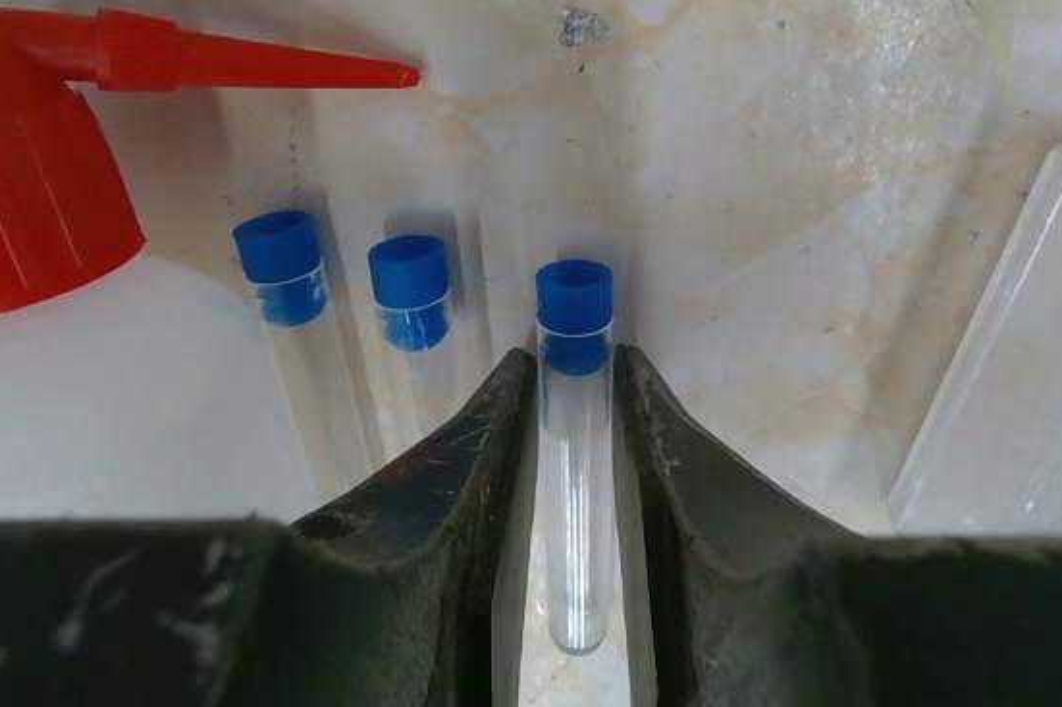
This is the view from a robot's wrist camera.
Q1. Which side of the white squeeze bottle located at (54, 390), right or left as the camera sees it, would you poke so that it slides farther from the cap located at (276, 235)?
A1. right

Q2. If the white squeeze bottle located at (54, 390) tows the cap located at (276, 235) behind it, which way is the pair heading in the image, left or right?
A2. left

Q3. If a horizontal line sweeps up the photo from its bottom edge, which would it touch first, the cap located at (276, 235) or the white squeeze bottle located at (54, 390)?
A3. the white squeeze bottle

